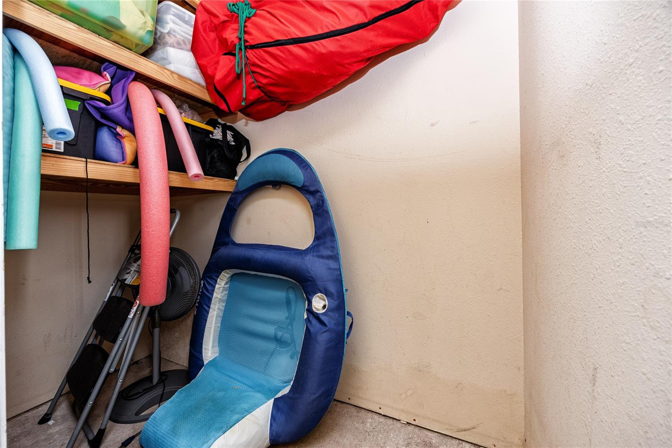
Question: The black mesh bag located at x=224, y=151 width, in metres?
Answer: Approximately 0.186 metres

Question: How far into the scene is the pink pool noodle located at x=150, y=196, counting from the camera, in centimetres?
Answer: Approximately 98.8 centimetres

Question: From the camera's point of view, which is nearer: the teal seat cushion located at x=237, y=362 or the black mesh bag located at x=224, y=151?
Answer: The teal seat cushion

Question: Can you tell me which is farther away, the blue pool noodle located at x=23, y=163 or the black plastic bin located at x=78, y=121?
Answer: The black plastic bin

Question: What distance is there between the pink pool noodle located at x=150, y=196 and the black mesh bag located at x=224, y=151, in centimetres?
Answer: Approximately 45.1 centimetres

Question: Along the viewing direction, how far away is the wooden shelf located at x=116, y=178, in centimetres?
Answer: Approximately 104.7 centimetres

